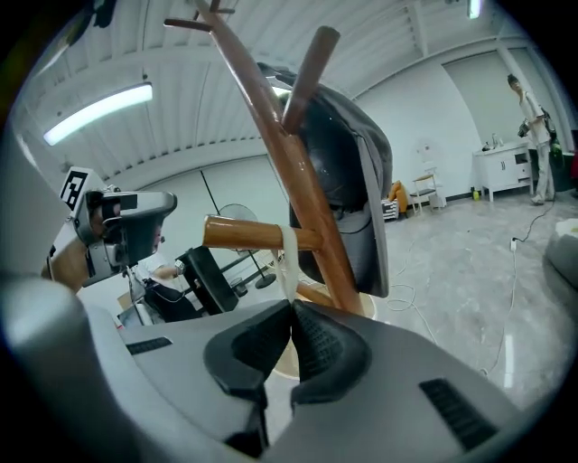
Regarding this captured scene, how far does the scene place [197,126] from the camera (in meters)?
2.26

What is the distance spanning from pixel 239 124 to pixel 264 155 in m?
1.58

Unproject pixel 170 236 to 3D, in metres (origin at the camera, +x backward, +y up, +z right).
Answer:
(-2.772, -0.098, -2.995)

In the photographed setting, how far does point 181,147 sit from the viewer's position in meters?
2.65

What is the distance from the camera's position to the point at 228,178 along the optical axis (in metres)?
3.77

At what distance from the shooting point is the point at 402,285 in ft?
4.46

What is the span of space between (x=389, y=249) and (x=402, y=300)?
1.22 meters

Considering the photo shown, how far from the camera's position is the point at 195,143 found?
9.165ft

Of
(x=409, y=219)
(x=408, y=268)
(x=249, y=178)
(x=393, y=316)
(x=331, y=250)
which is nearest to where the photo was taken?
(x=331, y=250)

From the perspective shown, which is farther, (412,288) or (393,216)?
(393,216)

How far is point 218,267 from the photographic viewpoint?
2.37 m

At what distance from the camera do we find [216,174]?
3.56 meters

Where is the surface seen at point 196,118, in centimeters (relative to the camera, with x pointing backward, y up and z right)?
(-202.2, 239.3, -196.3)

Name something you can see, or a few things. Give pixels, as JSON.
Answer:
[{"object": "coat rack", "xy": [270, 122]}, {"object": "pale strap", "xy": [287, 250]}]

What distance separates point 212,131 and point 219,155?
0.75m

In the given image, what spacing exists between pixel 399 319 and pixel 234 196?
174.44 inches

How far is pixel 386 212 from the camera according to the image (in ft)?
10.05
